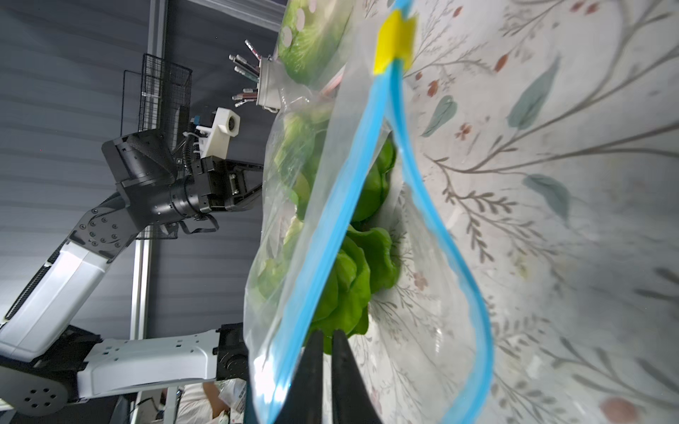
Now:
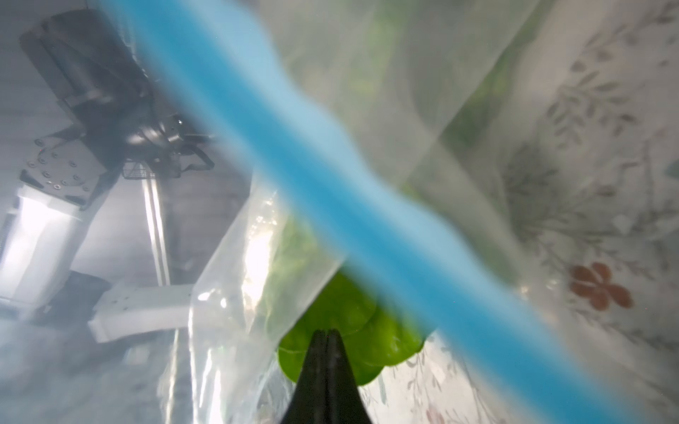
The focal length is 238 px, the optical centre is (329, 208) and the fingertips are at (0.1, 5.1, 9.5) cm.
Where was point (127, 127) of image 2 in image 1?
[161, 200]
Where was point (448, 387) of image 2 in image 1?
[380, 366]
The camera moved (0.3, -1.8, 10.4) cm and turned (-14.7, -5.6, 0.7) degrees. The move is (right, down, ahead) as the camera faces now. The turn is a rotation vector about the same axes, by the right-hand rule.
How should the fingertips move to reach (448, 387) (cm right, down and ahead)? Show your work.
Match in image 1: (380, 366)
Lens distortion: small
With the camera's turn undone = (380, 366) rotated by (14.7, 5.6, -0.7) degrees = (399, 291)
Shift in y = 291 − 387 = -96 px
Pixels from centre = 291 − 208 = 83 px
Depth = (focal length × move down − pixels from centre × move ahead) / shift = (238 × (-1.8) − 83 × 10.4) / (-96) = (-428.4 − 863.2) / (-96) = -1291.6 / (-96) = 13.5 cm
Right of the camera ≈ 6.9 cm
Down from the camera ≈ 9.5 cm
From the fingertips = (right, down, depth) − fingertips = (6.9, 9.5, 13.5) − (0.1, 5.1, 9.5) = (6.8, 4.4, 4.0) cm
Between the fingers? no
